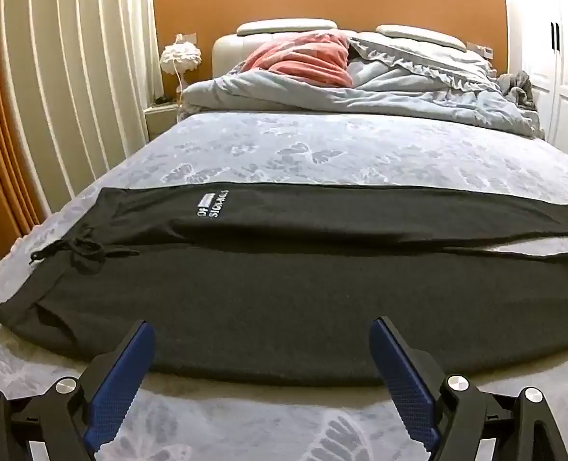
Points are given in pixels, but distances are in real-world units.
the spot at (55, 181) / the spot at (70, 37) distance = 70.5 centimeters
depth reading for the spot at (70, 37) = 90.2 centimeters
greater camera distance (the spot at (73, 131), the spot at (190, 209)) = the spot at (73, 131)
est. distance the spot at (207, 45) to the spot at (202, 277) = 199.5 centimeters
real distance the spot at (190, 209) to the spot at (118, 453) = 33.3 centimeters
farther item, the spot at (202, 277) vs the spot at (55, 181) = the spot at (55, 181)
